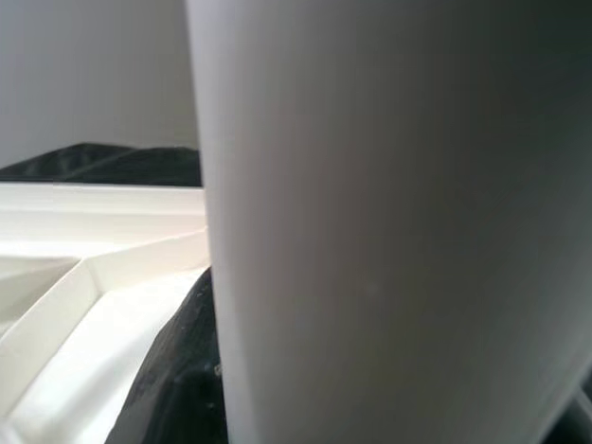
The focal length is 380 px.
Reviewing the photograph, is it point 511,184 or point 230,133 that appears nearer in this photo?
point 511,184

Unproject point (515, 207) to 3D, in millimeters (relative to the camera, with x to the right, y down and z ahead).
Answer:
(30, -2, 52)

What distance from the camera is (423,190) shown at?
2.05 inches

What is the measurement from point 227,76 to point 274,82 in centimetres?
3.3

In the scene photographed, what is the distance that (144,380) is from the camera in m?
0.065

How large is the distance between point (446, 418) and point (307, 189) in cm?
4.7

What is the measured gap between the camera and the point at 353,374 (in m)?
0.064

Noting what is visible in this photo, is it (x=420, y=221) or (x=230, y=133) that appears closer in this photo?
(x=420, y=221)

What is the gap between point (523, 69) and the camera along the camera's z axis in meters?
0.047

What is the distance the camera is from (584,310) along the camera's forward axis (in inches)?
2.40

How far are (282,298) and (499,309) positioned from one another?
33 mm

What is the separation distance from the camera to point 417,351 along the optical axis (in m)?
0.061

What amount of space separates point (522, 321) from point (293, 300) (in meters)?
0.036

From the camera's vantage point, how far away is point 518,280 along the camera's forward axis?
0.057 metres

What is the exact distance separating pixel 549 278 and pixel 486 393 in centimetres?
2.2

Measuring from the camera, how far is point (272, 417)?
2.70 inches

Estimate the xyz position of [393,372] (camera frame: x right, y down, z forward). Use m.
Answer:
(0.016, 0.025, 0.063)

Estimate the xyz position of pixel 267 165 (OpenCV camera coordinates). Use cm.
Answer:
(-0.4, -0.8, 5.2)

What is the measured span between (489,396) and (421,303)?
0.90 inches

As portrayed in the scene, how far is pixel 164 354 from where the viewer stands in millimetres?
67
